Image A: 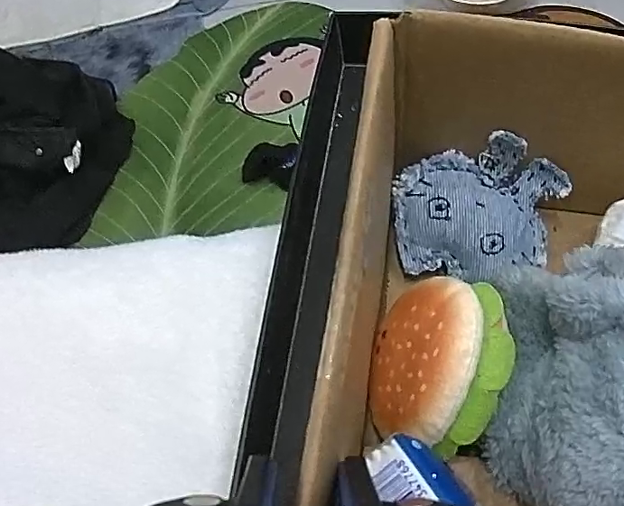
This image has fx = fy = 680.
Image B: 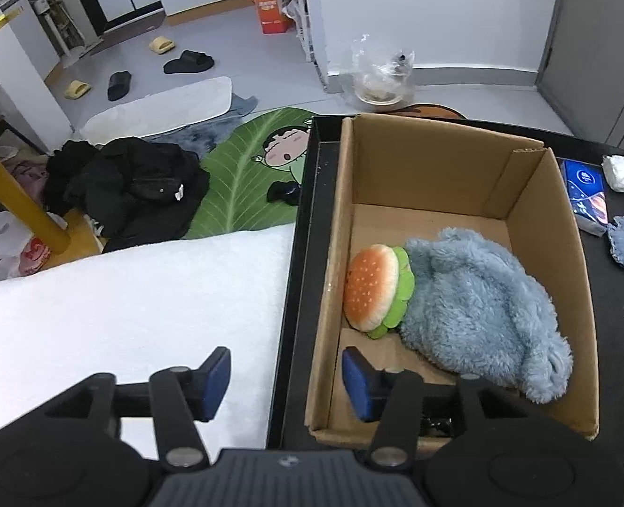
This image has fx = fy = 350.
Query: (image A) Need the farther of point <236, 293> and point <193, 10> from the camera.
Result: Point <193, 10>
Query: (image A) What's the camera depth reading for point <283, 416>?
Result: 8.9 inches
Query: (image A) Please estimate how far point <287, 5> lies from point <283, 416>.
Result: 39.0 inches
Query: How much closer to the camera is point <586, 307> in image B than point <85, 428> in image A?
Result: 3.8 inches
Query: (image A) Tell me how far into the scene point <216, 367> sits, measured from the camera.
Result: 9.9 inches
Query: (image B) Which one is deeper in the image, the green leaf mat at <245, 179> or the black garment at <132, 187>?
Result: The green leaf mat
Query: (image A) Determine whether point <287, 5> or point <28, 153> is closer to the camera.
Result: Point <28, 153>
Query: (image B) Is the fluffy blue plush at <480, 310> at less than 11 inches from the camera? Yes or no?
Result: Yes
